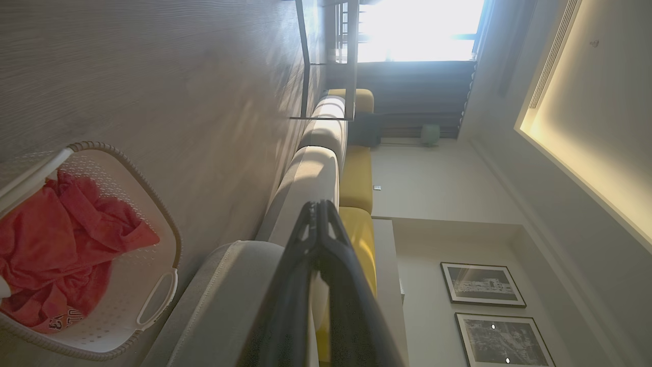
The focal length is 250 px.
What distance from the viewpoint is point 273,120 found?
143.3 cm

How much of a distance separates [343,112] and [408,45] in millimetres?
1778

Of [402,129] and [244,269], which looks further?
[402,129]

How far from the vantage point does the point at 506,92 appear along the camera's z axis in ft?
10.537

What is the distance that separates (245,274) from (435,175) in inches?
118.48

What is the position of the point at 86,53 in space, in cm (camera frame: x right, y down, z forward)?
(-43.1, -21.9, 43.3)

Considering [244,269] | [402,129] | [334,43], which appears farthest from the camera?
[402,129]

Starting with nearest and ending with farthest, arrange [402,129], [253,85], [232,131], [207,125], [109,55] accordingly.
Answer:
1. [109,55]
2. [207,125]
3. [232,131]
4. [253,85]
5. [402,129]

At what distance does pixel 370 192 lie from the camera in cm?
225.9

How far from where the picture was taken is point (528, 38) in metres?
2.775

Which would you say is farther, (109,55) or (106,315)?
(109,55)

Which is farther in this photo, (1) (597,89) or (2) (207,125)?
(1) (597,89)

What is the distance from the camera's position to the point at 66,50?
1.305ft

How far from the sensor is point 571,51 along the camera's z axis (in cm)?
226.4

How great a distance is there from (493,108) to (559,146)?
1317 mm

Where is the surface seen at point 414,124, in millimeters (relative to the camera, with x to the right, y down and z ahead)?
(1387, -770, 3828)

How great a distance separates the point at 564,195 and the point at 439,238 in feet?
3.815

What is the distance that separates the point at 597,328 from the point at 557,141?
1.646 metres

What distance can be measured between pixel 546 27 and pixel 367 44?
1987 mm

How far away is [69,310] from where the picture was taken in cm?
37.2

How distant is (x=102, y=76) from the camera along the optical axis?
46.5 cm

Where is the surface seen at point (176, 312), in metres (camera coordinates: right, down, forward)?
(-0.367, 0.342, 0.607)

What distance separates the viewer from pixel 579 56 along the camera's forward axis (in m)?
2.177
